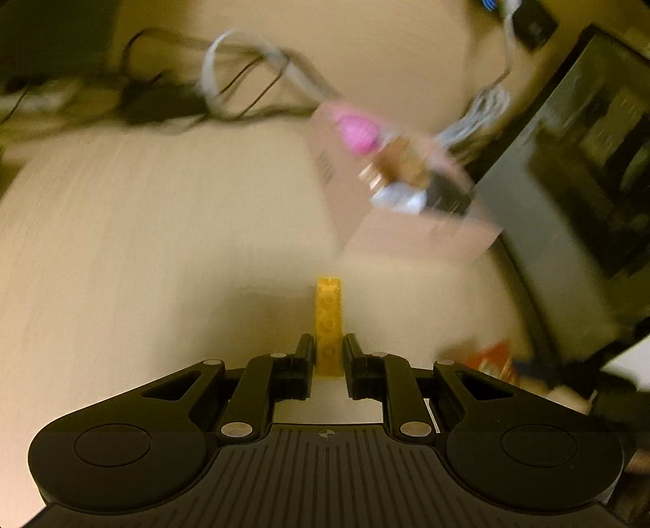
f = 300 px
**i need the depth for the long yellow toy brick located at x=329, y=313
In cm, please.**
16.7 cm

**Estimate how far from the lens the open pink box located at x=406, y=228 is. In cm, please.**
27.4 cm

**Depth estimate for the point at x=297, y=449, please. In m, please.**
0.056 m

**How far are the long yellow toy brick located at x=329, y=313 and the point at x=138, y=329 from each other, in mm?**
121 mm

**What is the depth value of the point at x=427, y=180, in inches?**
11.7 in

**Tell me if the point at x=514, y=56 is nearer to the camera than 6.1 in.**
No

